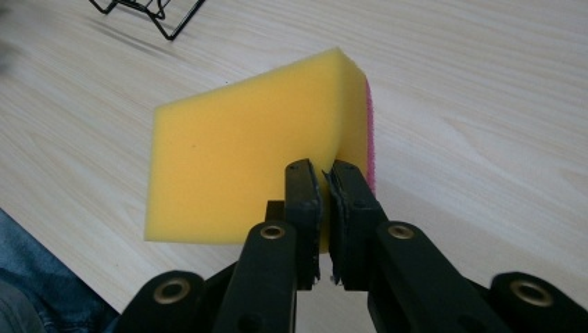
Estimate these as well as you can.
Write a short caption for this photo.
A black gripper holds a yellow sponge above a pale wood-grain tabletop.
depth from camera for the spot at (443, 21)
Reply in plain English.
The depth is 10.7 in.
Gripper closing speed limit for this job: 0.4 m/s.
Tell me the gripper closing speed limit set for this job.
The gripper closing speed limit is 0.4 m/s.
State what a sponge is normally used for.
A sponge is normally used for wiping and scrubbing dishes or surfaces clean.
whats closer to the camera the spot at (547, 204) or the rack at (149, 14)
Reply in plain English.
The spot at (547, 204) is nearer.
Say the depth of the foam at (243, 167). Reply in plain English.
5.5 in.
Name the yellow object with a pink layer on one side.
A sponge
